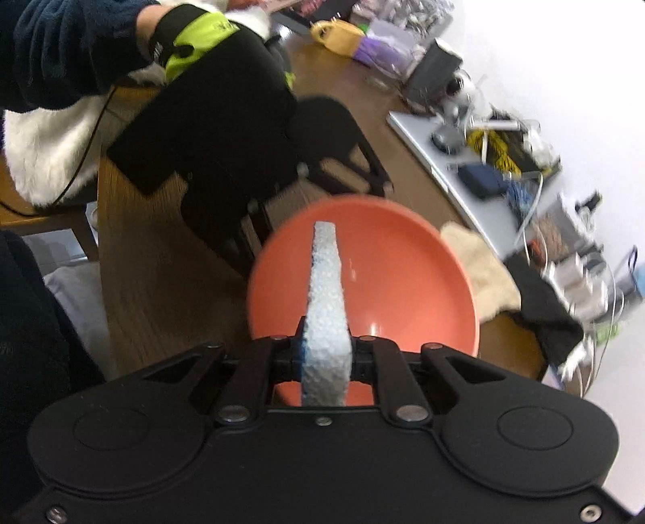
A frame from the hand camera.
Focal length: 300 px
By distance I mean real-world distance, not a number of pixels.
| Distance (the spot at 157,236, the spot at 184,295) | 2.4 inches |
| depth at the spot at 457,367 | 3.2 inches |
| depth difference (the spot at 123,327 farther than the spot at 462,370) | 3.9 inches |
